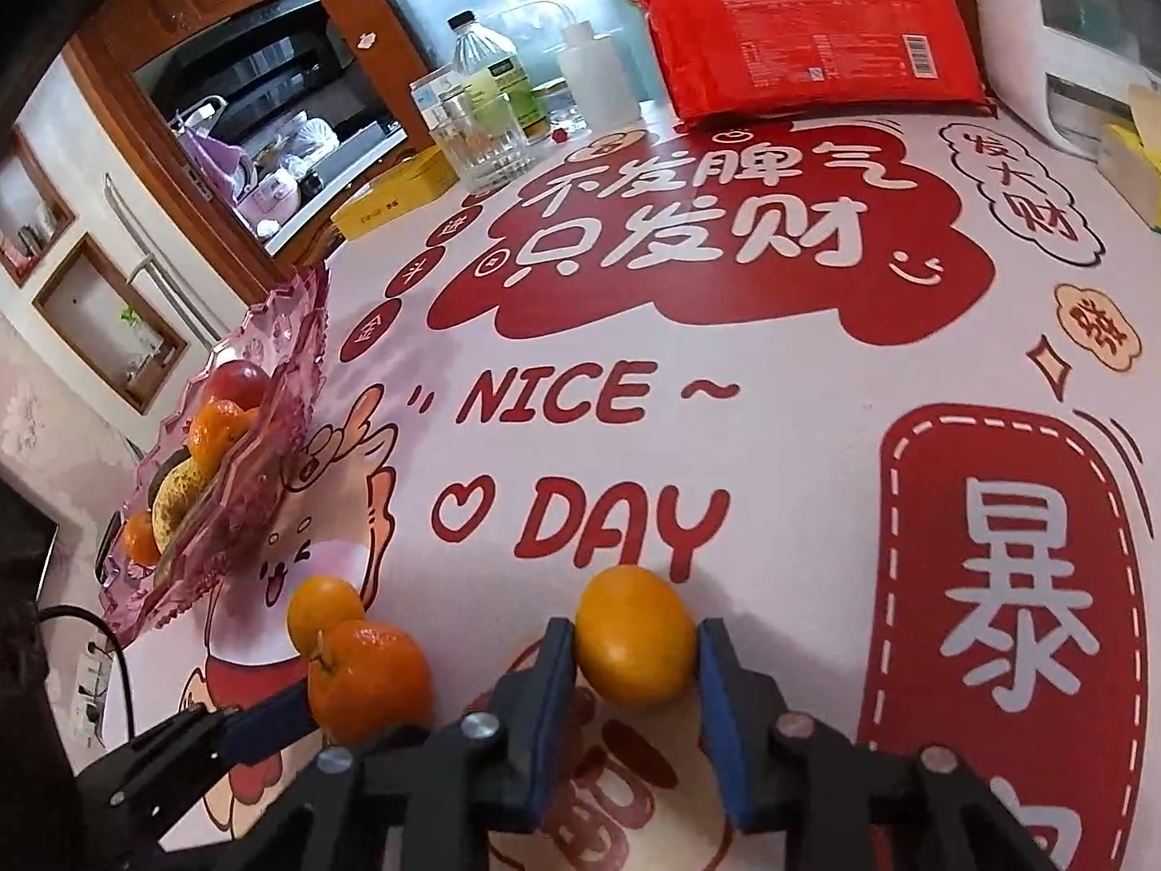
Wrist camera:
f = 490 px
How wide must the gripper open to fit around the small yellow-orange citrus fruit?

roughly 2.9cm

